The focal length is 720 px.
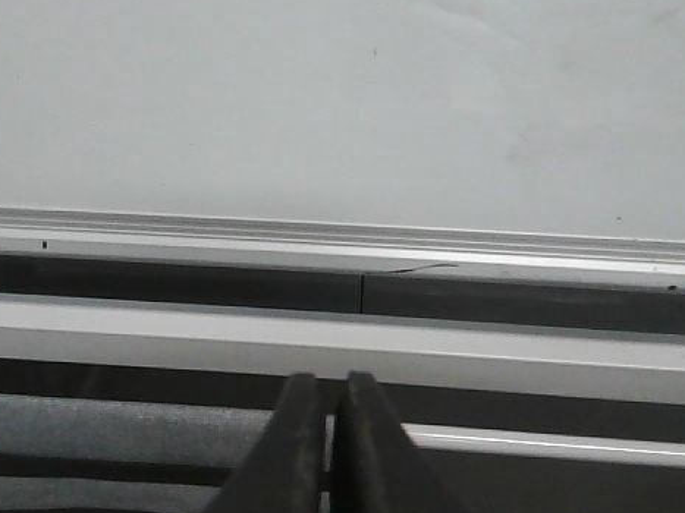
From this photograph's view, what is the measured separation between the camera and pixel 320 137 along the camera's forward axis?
0.761 feet

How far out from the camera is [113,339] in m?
0.288

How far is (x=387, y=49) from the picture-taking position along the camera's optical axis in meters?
0.212

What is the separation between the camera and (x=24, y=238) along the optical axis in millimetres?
260

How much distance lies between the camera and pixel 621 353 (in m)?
0.281

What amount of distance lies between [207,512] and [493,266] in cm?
19.3

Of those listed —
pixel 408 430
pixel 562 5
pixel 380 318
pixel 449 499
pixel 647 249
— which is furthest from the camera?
pixel 408 430

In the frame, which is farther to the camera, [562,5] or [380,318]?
[380,318]

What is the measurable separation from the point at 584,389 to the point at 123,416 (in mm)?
194

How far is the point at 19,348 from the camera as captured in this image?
11.60 inches

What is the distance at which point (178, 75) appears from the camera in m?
0.223

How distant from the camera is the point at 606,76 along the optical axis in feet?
0.697

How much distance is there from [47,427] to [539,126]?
0.246 metres

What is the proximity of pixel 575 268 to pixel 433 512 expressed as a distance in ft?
0.630

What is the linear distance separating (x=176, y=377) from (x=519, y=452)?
6.00 inches

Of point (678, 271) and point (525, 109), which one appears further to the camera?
point (678, 271)

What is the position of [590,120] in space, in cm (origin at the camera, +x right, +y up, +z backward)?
(7.6, 4.2, -22.1)

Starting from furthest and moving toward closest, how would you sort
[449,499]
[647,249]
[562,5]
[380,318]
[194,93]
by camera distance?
[380,318]
[647,249]
[194,93]
[562,5]
[449,499]

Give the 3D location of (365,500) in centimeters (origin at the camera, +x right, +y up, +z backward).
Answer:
(0.2, -2.6, -7.9)

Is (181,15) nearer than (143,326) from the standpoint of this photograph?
Yes

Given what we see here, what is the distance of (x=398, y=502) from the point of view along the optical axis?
0.255ft

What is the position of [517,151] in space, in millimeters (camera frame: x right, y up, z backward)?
(56, 33, -230)

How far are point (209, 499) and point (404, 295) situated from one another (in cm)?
15.1
